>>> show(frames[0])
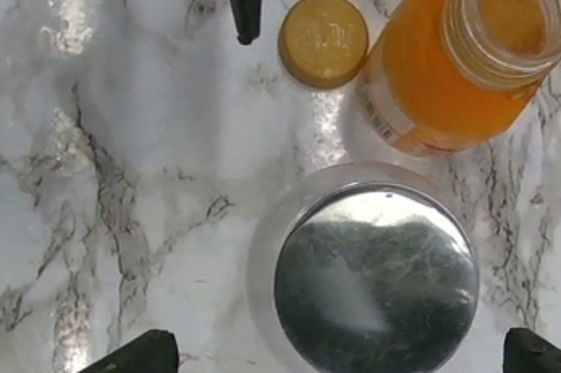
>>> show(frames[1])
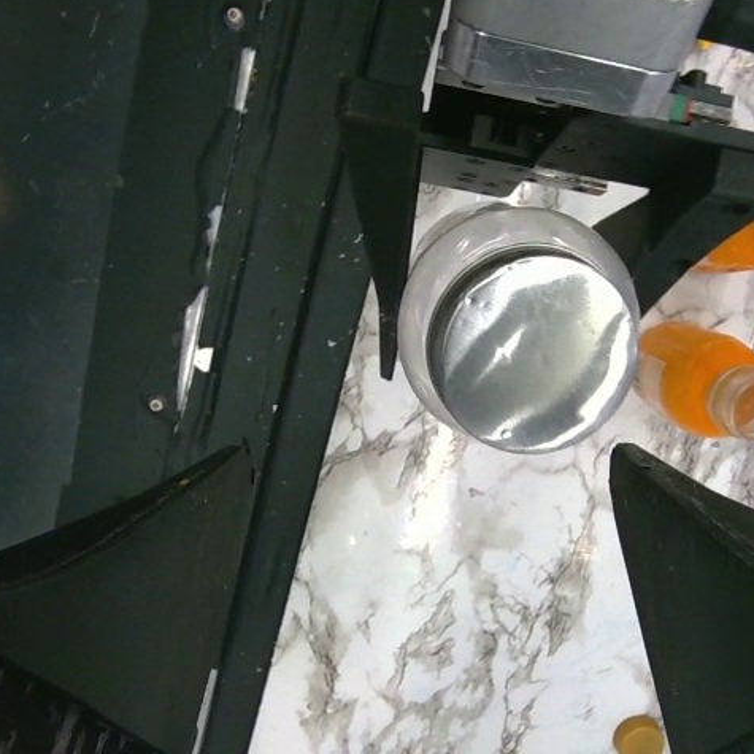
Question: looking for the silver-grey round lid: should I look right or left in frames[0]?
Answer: right

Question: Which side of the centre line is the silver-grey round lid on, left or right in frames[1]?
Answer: right

